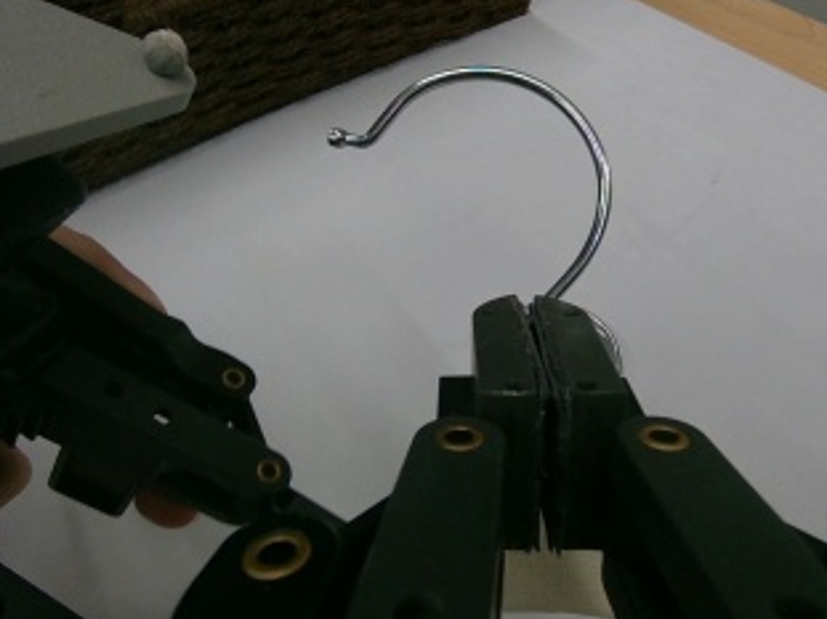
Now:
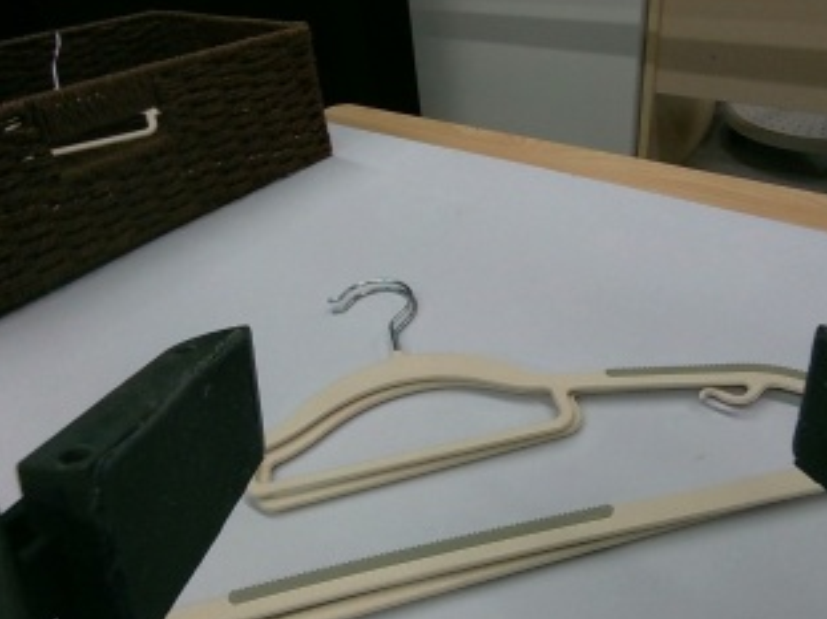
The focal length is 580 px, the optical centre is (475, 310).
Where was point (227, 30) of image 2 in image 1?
out of view
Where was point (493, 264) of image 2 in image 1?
[765, 317]
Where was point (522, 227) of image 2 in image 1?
[825, 242]
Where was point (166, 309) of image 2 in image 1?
[250, 257]
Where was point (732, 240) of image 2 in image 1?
out of view
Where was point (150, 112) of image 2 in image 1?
out of view
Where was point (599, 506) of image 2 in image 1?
out of view
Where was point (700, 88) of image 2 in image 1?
out of view
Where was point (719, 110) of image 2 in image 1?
out of view
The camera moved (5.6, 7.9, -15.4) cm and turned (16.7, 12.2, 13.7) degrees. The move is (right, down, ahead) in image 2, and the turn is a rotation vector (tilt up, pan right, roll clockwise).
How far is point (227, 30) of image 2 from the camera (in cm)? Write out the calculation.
Match in image 1: out of view, so can't triangulate
Depth by eye ≈ 55.3 cm
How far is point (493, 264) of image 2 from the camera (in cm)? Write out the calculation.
Match in image 1: (765, 317)
Lens distortion: small
Corrected for the turn = (765, 317) rotated by (-16.7, -12.2, -13.7) degrees = (643, 430)
Disparity in y = 430 - 264 = 166 px
Pixels from centre = 430 - 310 = 120 px
Depth = (focal length × move down - pixels from centre × move ahead) / disparity = (580 × 7.9 - 120 × (-15.4)) / 166 = (4582 - (-1848)) / 166 = 6430 / 166 = 38.7 cm
